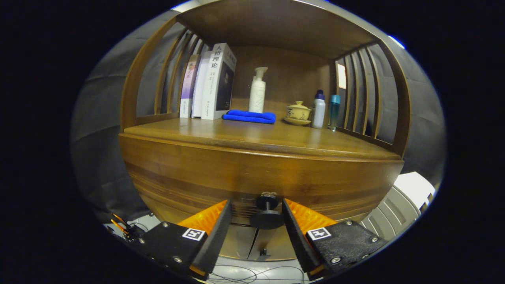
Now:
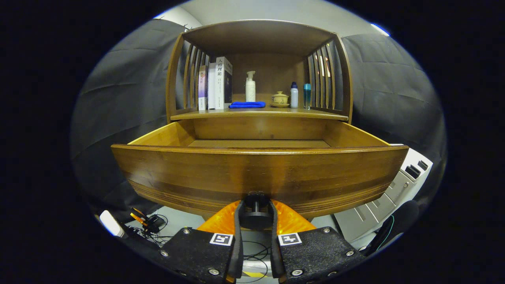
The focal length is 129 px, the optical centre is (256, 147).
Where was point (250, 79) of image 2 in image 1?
[259, 78]
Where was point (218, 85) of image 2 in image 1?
[210, 81]
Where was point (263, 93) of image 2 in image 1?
[275, 101]
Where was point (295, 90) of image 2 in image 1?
[321, 101]
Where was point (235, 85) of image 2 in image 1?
[237, 85]
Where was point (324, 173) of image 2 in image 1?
moved
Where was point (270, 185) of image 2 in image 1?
moved
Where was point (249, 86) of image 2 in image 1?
[257, 89]
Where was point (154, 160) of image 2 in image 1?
moved
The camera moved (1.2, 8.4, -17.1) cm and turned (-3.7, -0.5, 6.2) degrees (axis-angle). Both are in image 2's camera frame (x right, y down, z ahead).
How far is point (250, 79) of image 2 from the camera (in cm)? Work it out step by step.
Same point in image 1: (259, 78)
Lens distortion: too large to triangulate
Depth ≈ 48.6 cm
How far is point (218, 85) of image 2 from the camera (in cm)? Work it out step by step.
Same point in image 1: (210, 81)
Lens distortion: too large to triangulate
Depth ≈ 43.1 cm
